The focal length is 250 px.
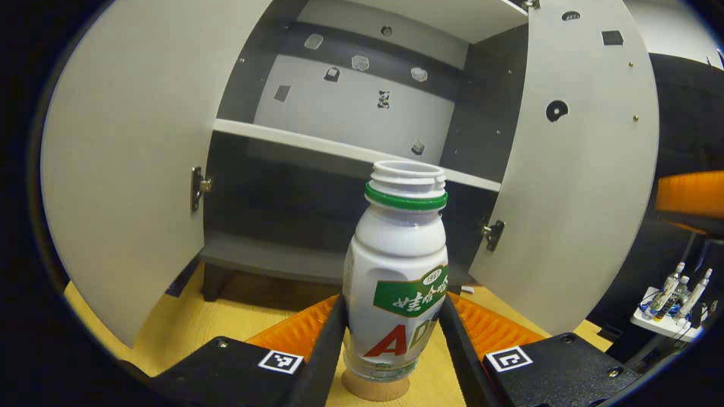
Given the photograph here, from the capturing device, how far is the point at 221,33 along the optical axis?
0.162 metres

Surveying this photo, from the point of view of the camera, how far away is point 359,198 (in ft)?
1.938

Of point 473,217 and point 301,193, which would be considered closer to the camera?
point 473,217

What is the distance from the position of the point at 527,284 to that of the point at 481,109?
43.3 centimetres

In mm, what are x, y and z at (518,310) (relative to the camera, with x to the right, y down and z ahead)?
(226, 191, 278)

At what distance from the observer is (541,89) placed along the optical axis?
28.5cm

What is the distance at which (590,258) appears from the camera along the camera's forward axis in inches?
7.39

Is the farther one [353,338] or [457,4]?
[457,4]

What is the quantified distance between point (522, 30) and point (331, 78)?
18.92 inches

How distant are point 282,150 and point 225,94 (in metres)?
0.243

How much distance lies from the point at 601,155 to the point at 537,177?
0.118 m

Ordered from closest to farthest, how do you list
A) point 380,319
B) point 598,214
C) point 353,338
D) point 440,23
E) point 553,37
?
point 380,319
point 353,338
point 598,214
point 553,37
point 440,23

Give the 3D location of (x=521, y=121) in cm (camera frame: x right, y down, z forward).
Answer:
(28.0, -16.2, 33.9)

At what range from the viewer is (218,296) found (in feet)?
1.158

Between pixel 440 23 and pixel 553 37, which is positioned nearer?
pixel 553 37

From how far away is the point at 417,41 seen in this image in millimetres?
503

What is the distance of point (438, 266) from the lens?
0.337 ft

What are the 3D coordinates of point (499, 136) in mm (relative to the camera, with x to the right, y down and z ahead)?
(271, -148, 408)

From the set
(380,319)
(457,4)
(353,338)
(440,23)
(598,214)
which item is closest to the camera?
(380,319)

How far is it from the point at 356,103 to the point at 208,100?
0.402m

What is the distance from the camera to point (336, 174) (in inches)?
21.87

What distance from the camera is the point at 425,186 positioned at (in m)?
0.090

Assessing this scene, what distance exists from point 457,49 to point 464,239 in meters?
0.591
